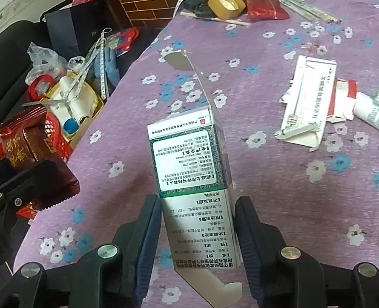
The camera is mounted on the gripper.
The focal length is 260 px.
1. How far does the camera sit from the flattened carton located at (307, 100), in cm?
27.3 centimeters
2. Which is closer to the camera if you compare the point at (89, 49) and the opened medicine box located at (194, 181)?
The opened medicine box located at (194, 181)
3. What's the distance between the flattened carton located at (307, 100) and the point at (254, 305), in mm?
224 millimeters
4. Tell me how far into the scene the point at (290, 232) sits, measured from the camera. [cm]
23.0 centimeters
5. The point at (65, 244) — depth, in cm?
29.7 centimeters
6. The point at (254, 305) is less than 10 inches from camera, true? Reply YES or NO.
YES
